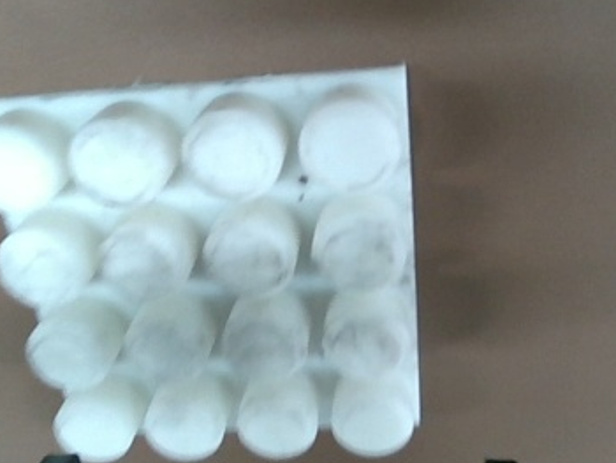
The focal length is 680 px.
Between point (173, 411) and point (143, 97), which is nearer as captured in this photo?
point (143, 97)

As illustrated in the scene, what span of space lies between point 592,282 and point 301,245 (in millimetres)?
97

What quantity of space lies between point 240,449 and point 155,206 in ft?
0.366

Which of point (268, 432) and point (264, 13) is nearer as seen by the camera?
point (264, 13)

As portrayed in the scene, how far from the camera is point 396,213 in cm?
19.6

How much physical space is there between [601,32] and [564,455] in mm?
157

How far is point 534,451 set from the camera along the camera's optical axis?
255 mm

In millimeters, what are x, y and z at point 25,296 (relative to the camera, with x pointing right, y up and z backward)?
(-84, -19, -206)

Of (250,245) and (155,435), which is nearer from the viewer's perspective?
(250,245)

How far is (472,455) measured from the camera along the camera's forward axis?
0.849 feet

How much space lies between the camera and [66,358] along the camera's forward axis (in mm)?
208

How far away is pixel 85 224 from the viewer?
0.205 metres

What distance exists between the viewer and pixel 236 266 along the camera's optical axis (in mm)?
204

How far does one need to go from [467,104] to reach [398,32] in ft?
0.097

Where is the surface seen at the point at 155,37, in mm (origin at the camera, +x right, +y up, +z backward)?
(-44, 56, -197)

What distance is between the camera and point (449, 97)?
0.198m

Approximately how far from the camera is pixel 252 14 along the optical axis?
192 mm

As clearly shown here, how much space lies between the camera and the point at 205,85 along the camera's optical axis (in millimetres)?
200

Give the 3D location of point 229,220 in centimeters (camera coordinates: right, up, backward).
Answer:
(-2.3, 0.3, -20.2)

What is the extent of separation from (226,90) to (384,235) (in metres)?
0.062

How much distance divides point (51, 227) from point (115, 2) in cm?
6.7
